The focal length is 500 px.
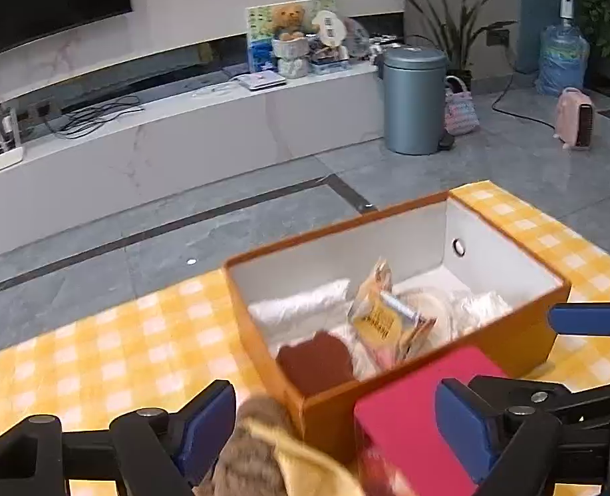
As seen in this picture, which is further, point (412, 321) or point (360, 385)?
point (412, 321)

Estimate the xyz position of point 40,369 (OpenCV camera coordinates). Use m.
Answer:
(-0.345, 0.153, 0.564)

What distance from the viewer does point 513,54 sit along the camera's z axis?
239.9cm

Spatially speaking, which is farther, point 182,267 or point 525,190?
point 525,190

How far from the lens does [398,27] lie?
210.0 cm

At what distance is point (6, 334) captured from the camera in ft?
4.14

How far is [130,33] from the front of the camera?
1679 mm

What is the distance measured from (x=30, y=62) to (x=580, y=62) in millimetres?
2614

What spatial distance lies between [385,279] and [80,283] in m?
1.20

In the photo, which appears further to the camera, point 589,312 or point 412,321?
point 412,321

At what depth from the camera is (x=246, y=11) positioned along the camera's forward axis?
1.82m

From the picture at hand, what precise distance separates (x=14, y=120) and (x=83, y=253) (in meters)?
0.61

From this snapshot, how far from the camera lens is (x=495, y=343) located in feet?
1.39

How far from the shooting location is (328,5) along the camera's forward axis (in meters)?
1.91

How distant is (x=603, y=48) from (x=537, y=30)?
0.41 m

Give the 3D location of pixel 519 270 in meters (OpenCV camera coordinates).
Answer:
(0.237, 0.024, 0.512)

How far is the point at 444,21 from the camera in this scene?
6.826ft

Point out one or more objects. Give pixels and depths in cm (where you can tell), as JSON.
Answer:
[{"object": "orange box", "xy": [491, 352]}, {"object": "brown bear-shaped plush", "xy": [315, 359], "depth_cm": 47.2}, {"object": "yellow snack packet", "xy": [385, 315], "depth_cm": 50.2}, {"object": "rolled white towel", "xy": [299, 305], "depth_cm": 52.2}, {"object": "yellow checked cloth", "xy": [66, 359], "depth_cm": 57.7}]
